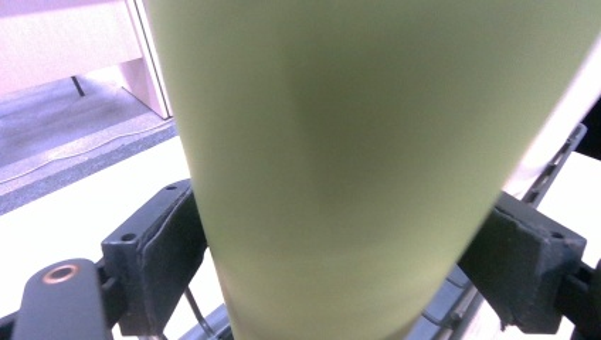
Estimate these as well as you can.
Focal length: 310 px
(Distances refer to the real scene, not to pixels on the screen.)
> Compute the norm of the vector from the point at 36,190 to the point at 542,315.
1.60 m
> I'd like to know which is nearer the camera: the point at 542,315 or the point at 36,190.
the point at 542,315
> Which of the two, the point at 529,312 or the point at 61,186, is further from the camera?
the point at 61,186
